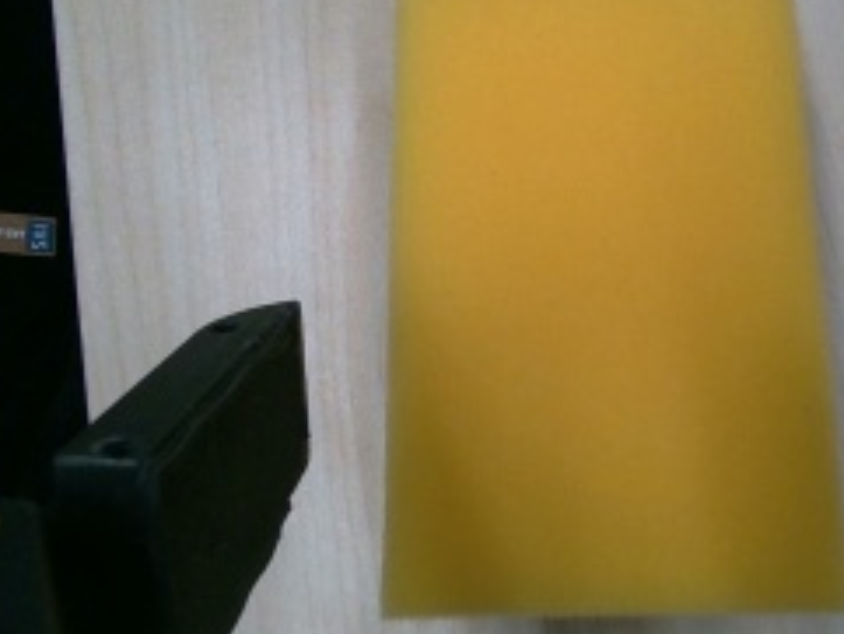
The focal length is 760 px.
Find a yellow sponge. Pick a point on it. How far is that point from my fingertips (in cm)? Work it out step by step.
Where the fingertips would meet: at (580, 331), depth ≈ 11.2 cm
Yellow sponge: at (611, 432), depth ≈ 11.6 cm
Forward = object depth - fingertip depth = 11.6 - 11.2 = 0.4 cm
Right of the fingertips ≈ 0.5 cm
Down from the fingertips ≈ 1.6 cm
Straight-line distance = √(forward² + right² + down²) = √(0.4² + 0.5² + 1.6²) = 1.7 cm
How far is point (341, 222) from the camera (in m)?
0.16
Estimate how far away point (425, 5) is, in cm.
13.3
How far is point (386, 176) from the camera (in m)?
0.16
